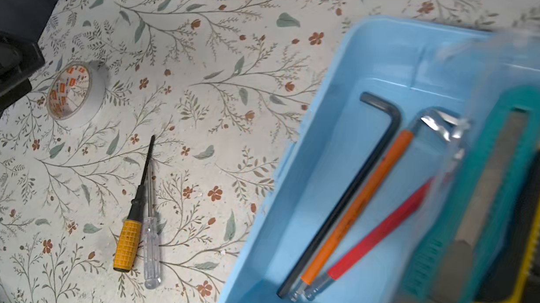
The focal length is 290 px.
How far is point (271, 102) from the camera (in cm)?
33.6
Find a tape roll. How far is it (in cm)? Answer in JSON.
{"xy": [76, 93], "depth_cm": 43.8}
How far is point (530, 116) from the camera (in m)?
0.174
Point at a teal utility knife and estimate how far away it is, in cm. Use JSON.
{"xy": [453, 257], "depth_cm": 16.6}
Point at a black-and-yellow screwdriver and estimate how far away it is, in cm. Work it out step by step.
Location: (131, 230)
Edges: (121, 271), (154, 139)
Apparent span = √((154 − 121)² + (271 − 139)²) = 136 px
Actual span ≈ 15.8 cm
Distance = focal length × actual span ÷ apparent span = 290 × 15.8 ÷ 136 = 33.7 cm
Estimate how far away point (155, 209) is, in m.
0.358
